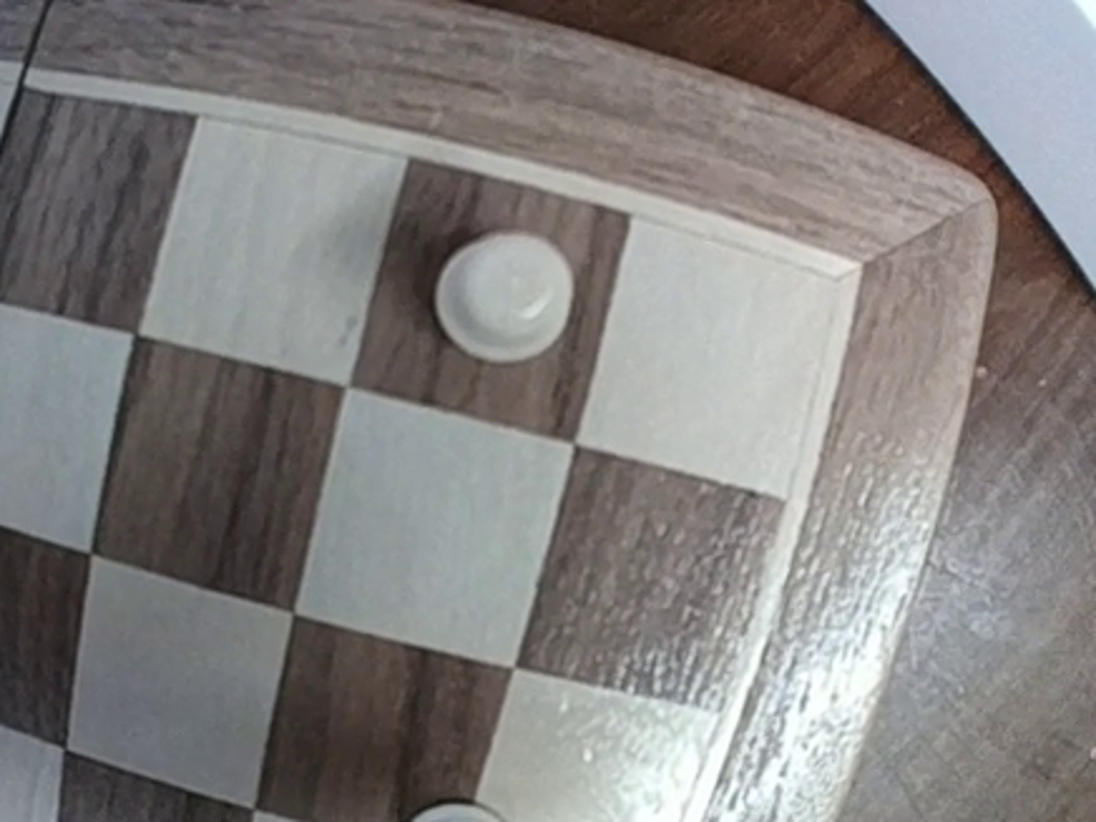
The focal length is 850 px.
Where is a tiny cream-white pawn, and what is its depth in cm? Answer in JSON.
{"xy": [504, 300], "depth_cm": 9.8}
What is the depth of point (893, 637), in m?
0.108
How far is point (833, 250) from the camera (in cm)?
10.4
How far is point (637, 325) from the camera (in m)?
0.105
